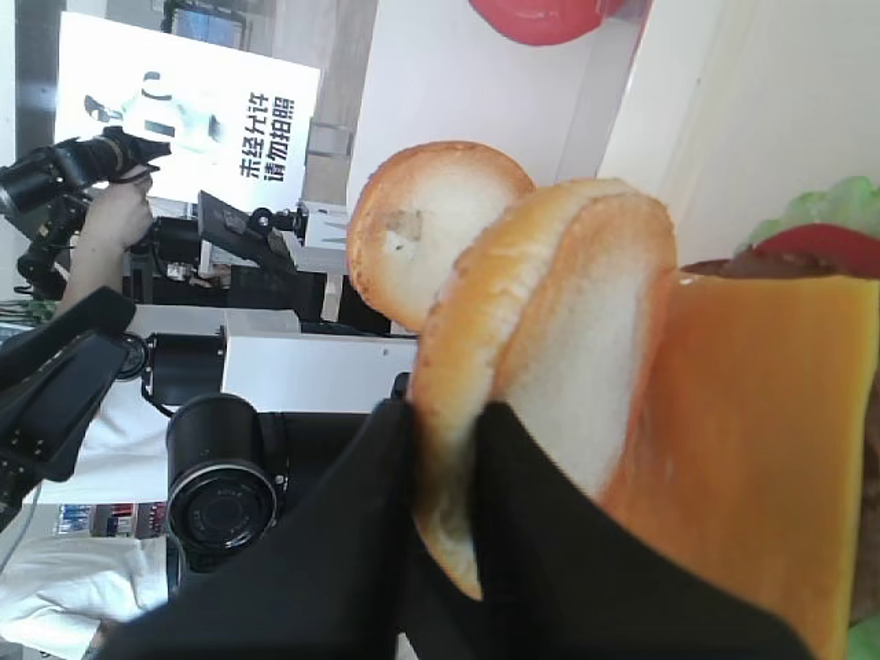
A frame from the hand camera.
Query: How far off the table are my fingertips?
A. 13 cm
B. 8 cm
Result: A.
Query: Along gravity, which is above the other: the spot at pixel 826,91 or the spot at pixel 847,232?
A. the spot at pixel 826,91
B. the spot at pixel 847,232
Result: B.
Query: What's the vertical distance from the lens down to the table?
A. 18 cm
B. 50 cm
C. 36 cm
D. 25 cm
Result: A.
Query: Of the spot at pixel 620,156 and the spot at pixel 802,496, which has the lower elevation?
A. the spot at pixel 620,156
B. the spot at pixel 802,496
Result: A.
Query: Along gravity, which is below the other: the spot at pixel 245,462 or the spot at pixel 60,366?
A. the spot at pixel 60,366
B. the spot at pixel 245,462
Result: B.
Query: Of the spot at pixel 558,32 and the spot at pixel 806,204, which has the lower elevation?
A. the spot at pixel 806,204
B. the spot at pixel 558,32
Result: A.
